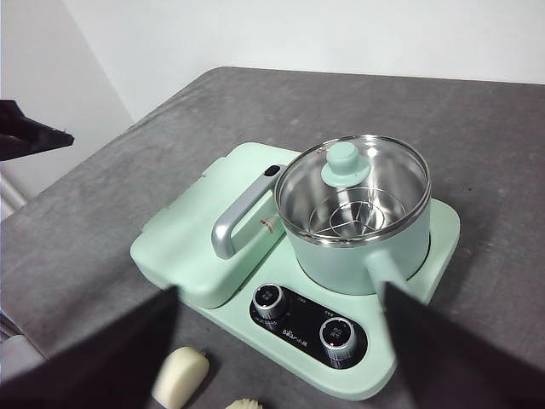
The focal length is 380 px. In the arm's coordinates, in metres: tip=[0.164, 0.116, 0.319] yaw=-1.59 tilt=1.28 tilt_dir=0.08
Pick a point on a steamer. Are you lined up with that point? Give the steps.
Steamer: at (353, 205)
Where the gripper would land if it went straight down: below the image
Gap right in the image ≈ 0.029 m
Gap up in the image ≈ 0.245 m
Image right, in the arm's axes = (cos(yaw), sin(yaw)) = (cos(-1.59), sin(-1.59)) = (-0.019, -1.000)
Image up, in the arm's axes = (-sin(yaw), cos(yaw)) = (1.000, -0.019)
Move = gap right * image right + gap up * image up = 0.029 * (-0.019, -1.000) + 0.245 * (1.000, -0.019) = (0.244, -0.034) m
Target = tip + move = (0.164, 0.116) + (0.244, -0.034) = (0.408, 0.082) m
Distance to move = sqrt(0.244^2 + (-0.034)^2) = 0.246 m
Lined up (within 0.02 m)? 0.246 >= 0.02, so no
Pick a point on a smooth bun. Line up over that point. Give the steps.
Smooth bun: at (180, 377)
Where the gripper would land if it went straight down: below the image
Gap right in the image ≈ -0.184 m
Gap up in the image ≈ 0.124 m
Image right, in the arm's axes = (cos(yaw), sin(yaw)) = (cos(-1.59), sin(-1.59)) = (-0.019, -1.000)
Image up, in the arm's axes = (-sin(yaw), cos(yaw)) = (1.000, -0.019)
Move = gap right * image right + gap up * image up = -0.184 * (-0.019, -1.000) + 0.124 * (1.000, -0.019) = (0.127, 0.182) m
Target = tip + move = (0.164, 0.116) + (0.127, 0.182) = (0.291, 0.298) m
Distance to move = sqrt(0.127^2 + 0.182^2) = 0.222 m
Lined up already (within 0.02 m)? 0.222 >= 0.02, so no
